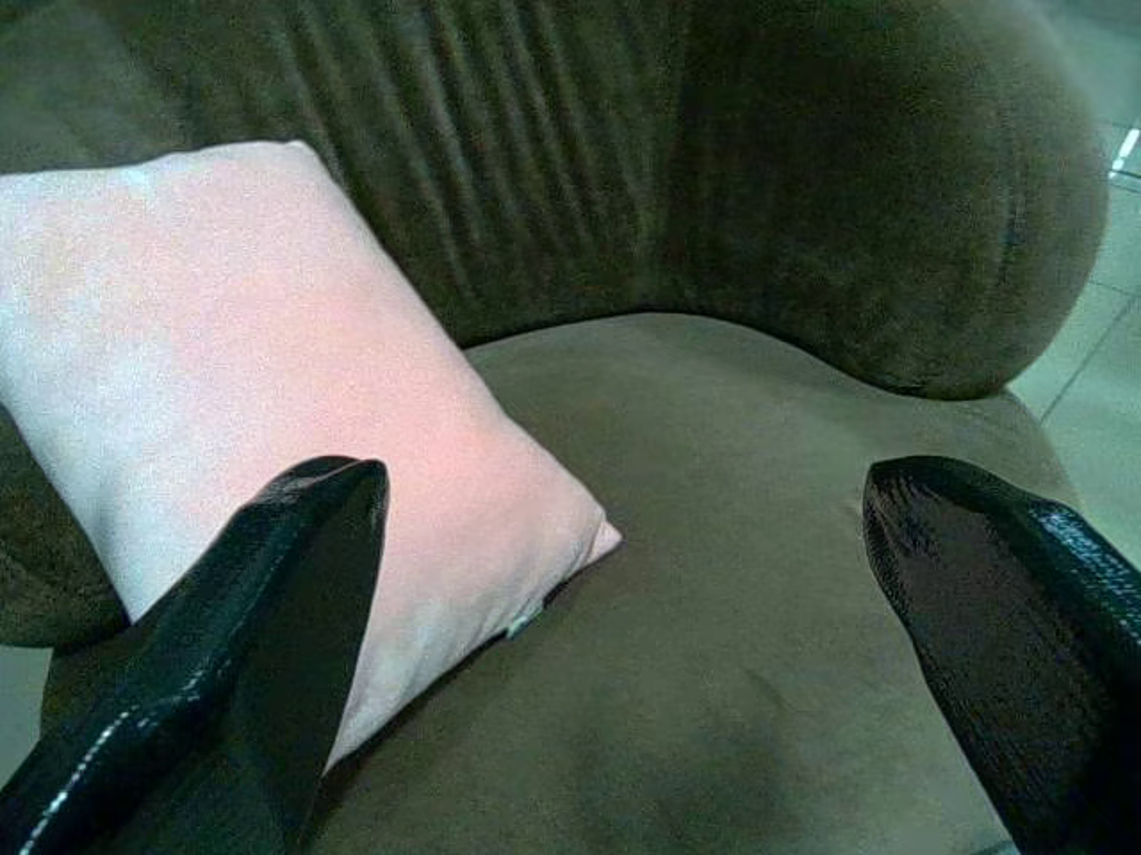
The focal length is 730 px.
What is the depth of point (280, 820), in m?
0.07
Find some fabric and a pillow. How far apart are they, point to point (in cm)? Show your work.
Fabric: pixel (719, 693), depth ≈ 42.1 cm
Pillow: pixel (211, 328), depth ≈ 41.2 cm
Offset across the image ≈ 35.9 cm
Depth offset = 42.1 - 41.2 = 0.9 cm
Straight-line distance = sqrt(offset across the image^2 + depth offset^2) = sqrt(35.9^2 + 0.9^2) = 35.9 cm
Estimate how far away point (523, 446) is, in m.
0.45
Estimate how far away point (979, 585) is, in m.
0.08
